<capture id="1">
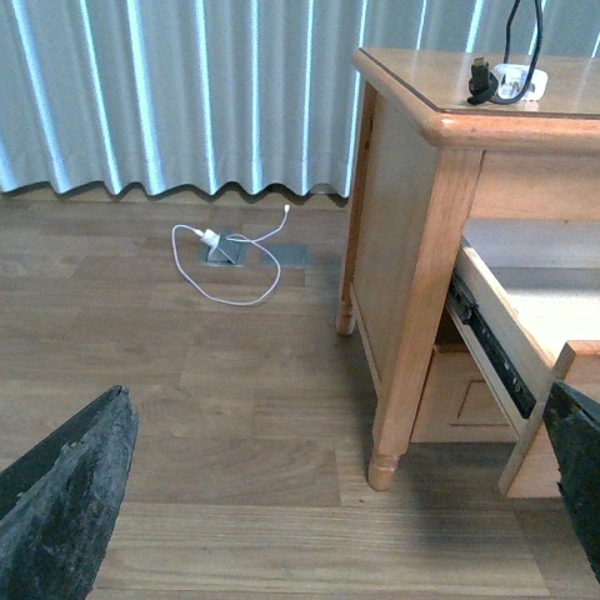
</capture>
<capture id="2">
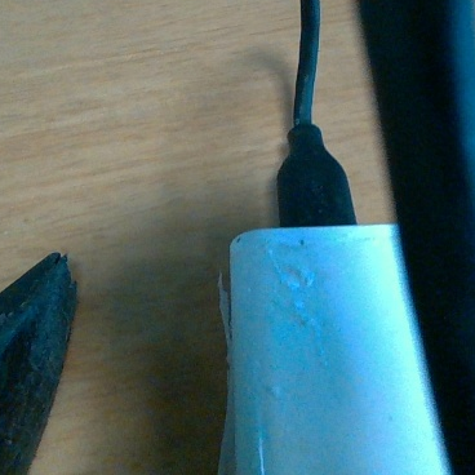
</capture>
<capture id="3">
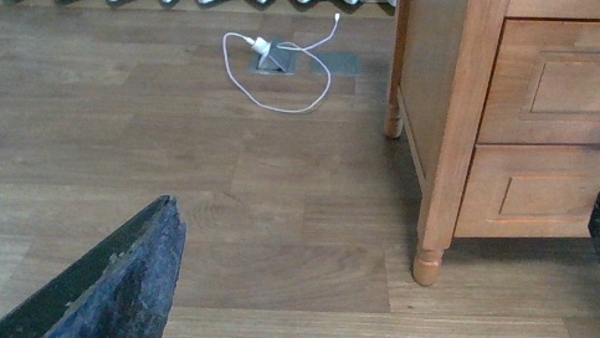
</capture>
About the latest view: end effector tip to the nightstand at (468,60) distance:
39.0 cm
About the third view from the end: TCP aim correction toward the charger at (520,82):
right by 19.2 cm, up by 2.4 cm
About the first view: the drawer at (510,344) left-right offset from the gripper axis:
right by 16.8 cm
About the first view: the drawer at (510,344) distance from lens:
38.7 cm
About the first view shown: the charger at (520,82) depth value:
41.9 cm
